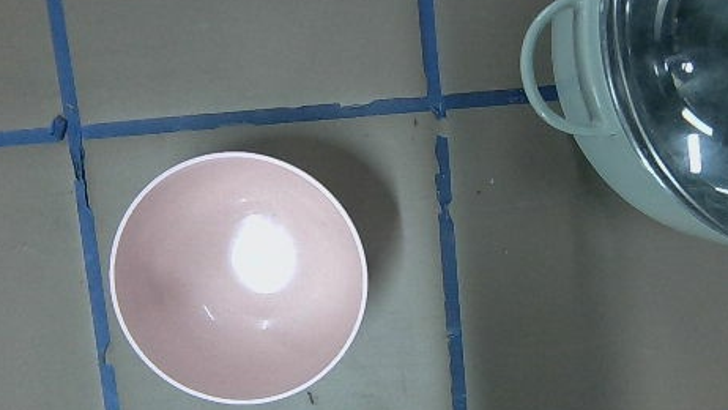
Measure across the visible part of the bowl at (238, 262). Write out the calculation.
Actual span ≈ 14.5 cm
Opposite edges: (238, 152), (238, 402)
Span in pixels = 402 - 152 = 250 px
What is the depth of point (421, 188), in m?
0.483
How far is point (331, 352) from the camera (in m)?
0.429
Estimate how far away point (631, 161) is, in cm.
36.2
